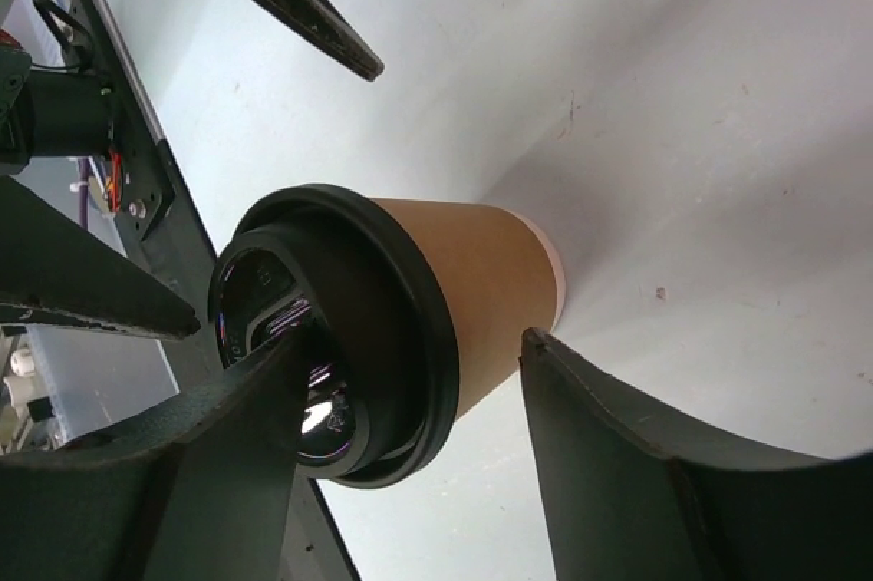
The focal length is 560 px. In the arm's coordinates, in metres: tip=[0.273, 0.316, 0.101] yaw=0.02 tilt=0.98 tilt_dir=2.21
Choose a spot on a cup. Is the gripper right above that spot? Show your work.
Cup: pixel (486, 284)
Going straight down, the gripper lands at: (415, 337)
Gap right in the image ≈ 0.013 m
Gap up in the image ≈ 0.014 m
Image right, in the arm's axes = (cos(yaw), sin(yaw)) = (cos(0.02), sin(0.02)) = (1.000, 0.020)
Image up, in the arm's axes = (-sin(yaw), cos(yaw)) = (-0.020, 1.000)
Move = gap right × image right + gap up × image up = 0.013 × (1.000, 0.020) + 0.014 × (-0.020, 1.000) = (0.013, 0.014) m
Goal = tip + move = (0.273, 0.316) + (0.013, 0.014) = (0.286, 0.330) m
Distance to move = √(0.013² + 0.014²) = 0.019 m
Lined up (within 0.02 m)? 0.019 < 0.02, so yes
